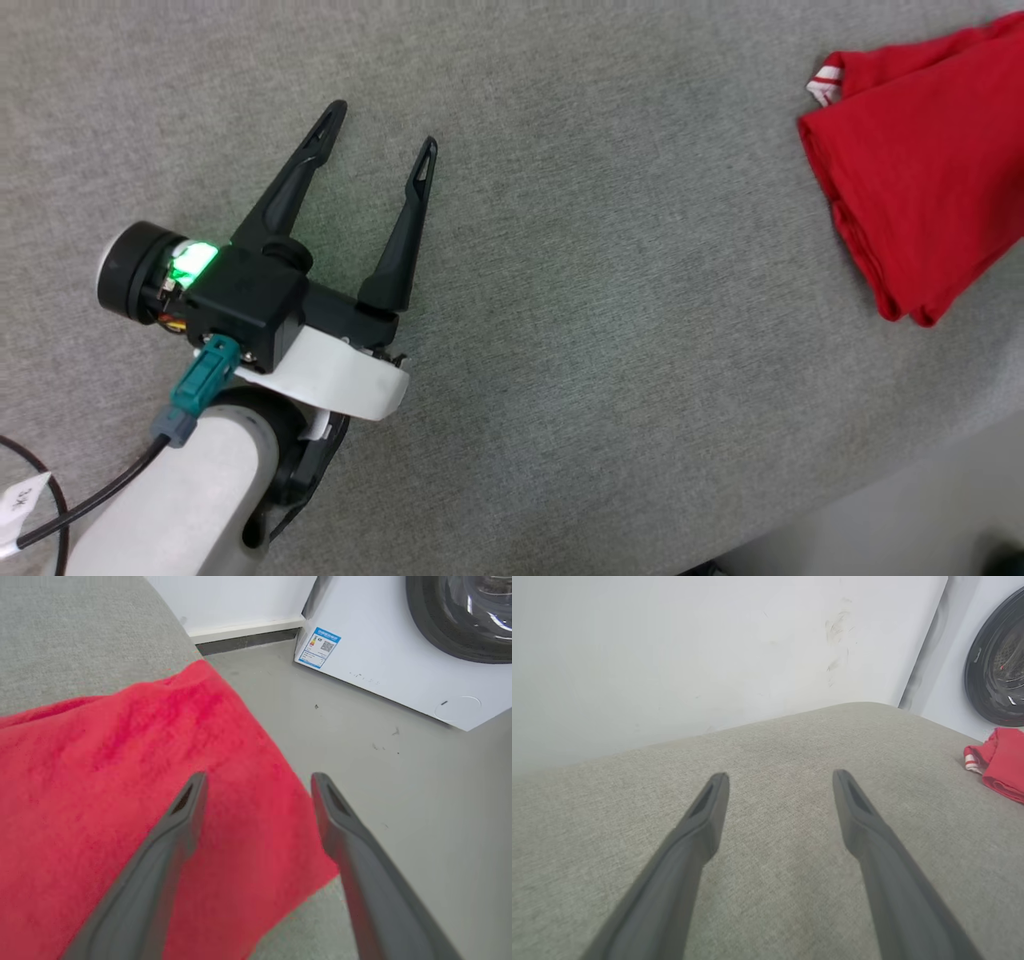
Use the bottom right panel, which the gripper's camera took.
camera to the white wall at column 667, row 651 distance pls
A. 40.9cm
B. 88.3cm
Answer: A
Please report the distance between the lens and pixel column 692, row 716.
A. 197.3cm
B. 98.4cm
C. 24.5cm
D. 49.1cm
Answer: D
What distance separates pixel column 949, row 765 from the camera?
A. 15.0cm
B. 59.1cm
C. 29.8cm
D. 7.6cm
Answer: C
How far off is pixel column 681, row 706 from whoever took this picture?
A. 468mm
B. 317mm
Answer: A
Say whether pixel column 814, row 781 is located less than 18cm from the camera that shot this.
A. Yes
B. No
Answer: B
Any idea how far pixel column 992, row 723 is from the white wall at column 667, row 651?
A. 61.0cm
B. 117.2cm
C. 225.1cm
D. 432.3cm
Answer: B
